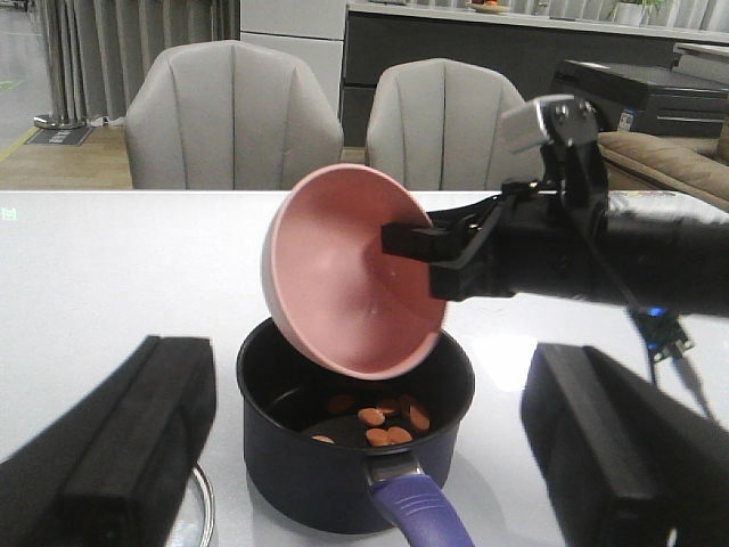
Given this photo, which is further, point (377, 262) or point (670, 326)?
point (377, 262)

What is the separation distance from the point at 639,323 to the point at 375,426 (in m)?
0.228

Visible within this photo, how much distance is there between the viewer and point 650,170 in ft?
5.329

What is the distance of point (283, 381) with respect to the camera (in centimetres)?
48.0

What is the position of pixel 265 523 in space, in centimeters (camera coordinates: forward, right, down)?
(37.8, -6.7, 18.5)

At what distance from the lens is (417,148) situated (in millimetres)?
1398

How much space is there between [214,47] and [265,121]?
0.198 m

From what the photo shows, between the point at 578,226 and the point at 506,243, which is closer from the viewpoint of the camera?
the point at 578,226

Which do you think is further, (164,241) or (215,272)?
(164,241)

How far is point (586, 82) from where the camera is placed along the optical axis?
2128 millimetres

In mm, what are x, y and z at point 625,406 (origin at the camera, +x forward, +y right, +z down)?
(82, 38, 23)

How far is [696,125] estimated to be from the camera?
1.923m

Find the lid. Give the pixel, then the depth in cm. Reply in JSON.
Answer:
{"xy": [203, 507], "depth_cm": 38.7}

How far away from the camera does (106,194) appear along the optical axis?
845 millimetres

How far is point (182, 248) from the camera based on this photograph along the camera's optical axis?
71.5 cm

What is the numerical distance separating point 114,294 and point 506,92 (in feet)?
3.594

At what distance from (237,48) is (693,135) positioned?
1.559 metres

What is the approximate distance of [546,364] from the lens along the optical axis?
3.74 inches
